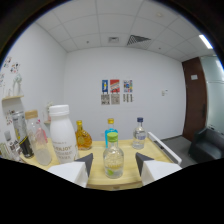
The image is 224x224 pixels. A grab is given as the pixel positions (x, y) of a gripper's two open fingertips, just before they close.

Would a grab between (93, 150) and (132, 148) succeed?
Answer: Yes

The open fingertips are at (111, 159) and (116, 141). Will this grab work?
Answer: Yes

